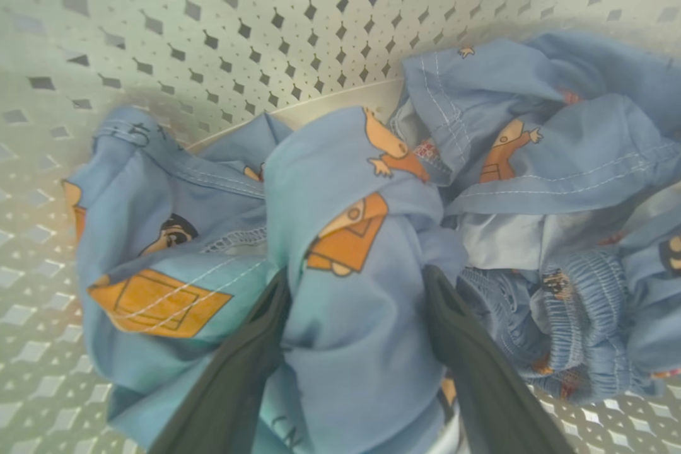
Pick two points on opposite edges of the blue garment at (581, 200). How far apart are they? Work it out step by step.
Physical span ≈ 15.3 cm
Opposite edges: (581, 33), (581, 402)
Span in the image = 402 - 33 = 369 px
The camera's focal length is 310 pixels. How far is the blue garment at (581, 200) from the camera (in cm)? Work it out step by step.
Distance from the camera = focal length * physical span / span in the image = 310 * 15.3 / 369 = 12.9 cm
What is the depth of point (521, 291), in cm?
13.8
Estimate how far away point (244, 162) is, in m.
0.150
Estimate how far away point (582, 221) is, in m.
0.124
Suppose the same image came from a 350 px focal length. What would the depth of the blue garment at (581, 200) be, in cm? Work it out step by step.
Distance from the camera = focal length * physical span / span in the image = 350 * 15.3 / 369 = 14.5 cm
